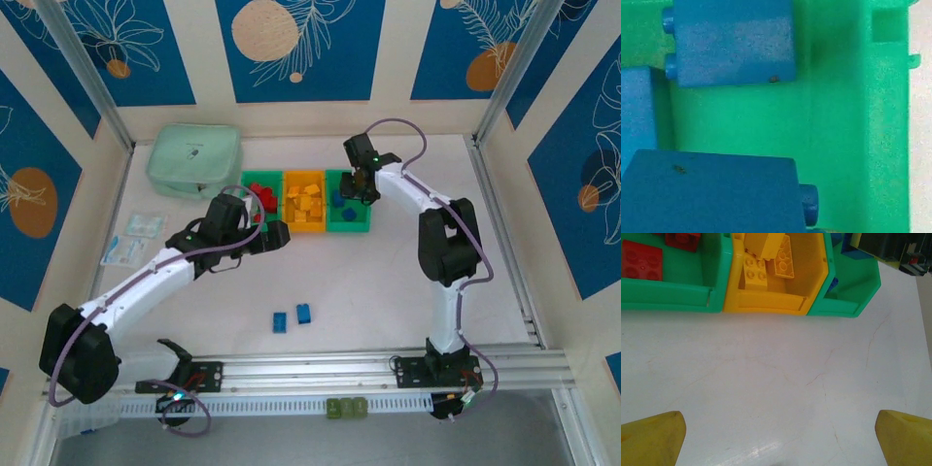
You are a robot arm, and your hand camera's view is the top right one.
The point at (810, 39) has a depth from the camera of 16.4 centimetres.
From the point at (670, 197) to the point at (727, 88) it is 8.9 centimetres.
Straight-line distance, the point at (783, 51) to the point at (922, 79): 6.6 centimetres.
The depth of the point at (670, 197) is 8.1 centimetres.
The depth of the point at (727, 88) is 16.5 centimetres.
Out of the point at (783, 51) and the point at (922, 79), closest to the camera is the point at (783, 51).
